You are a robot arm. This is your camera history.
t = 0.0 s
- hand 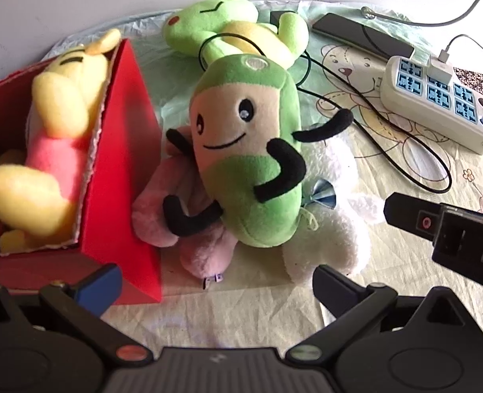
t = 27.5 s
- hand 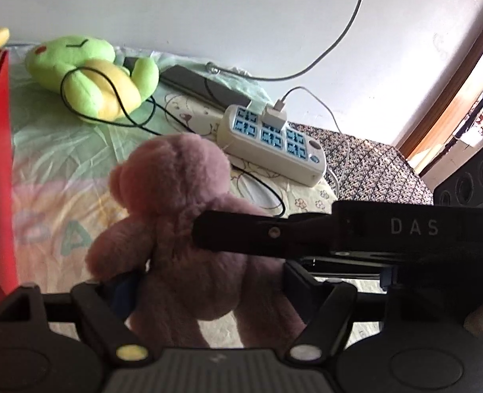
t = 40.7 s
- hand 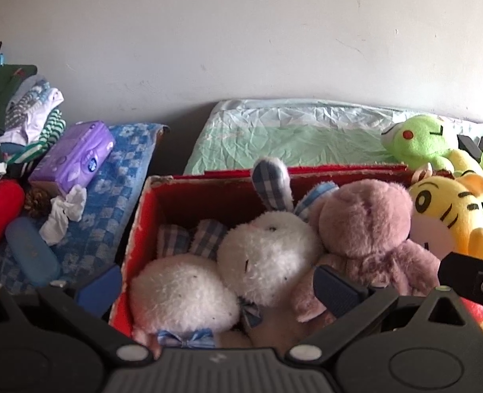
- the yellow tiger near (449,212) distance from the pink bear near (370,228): 3.2 inches
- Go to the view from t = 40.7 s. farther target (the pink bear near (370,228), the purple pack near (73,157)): the purple pack
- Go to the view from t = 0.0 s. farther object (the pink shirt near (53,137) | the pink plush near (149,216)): the pink plush
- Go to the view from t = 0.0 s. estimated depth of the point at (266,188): 6.5 inches
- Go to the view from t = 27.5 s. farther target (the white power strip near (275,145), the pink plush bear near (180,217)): the white power strip
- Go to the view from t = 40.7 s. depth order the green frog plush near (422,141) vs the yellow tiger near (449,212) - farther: the green frog plush
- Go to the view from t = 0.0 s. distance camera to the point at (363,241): 7.9 inches
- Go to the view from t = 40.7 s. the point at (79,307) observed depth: 2.9 inches
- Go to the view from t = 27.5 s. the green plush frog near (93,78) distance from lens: 11.5 inches
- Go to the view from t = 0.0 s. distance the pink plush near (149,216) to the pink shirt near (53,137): 3.1 inches
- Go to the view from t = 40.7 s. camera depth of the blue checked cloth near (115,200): 17.0 inches
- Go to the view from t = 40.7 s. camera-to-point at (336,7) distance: 16.4 inches
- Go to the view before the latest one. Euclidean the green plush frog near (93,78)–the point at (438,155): 64.4 inches
